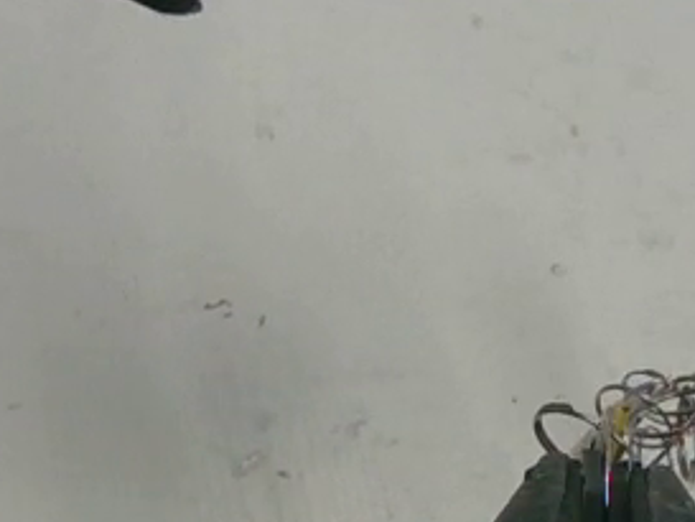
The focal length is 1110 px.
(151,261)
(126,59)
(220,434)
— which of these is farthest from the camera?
(126,59)

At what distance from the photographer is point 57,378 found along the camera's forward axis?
0.39 meters

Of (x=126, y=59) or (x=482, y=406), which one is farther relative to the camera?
(x=126, y=59)

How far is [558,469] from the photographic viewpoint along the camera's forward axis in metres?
0.13

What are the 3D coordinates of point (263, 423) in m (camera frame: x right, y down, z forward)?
(-0.026, 0.055, 0.385)

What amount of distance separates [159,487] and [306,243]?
0.11 metres

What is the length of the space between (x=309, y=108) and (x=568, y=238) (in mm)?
117

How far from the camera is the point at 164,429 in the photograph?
0.38 meters

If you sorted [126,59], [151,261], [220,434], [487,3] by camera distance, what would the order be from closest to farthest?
[220,434] → [151,261] → [126,59] → [487,3]

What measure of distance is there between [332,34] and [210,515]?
0.22m

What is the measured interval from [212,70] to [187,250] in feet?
0.29

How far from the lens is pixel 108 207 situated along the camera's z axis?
1.407 ft

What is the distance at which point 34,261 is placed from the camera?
1.354 feet

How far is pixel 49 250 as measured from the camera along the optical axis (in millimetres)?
415

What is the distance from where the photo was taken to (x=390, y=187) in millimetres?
452

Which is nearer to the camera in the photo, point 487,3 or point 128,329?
point 128,329

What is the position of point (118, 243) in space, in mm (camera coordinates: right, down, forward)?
(-77, -5, 421)

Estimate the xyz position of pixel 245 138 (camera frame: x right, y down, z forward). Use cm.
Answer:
(-3.7, -4.7, 45.7)

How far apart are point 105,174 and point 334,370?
0.369 ft

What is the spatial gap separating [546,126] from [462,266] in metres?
0.09

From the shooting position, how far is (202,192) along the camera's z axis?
17.27 inches

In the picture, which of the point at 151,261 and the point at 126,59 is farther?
the point at 126,59

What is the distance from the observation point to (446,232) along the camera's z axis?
44.2 cm
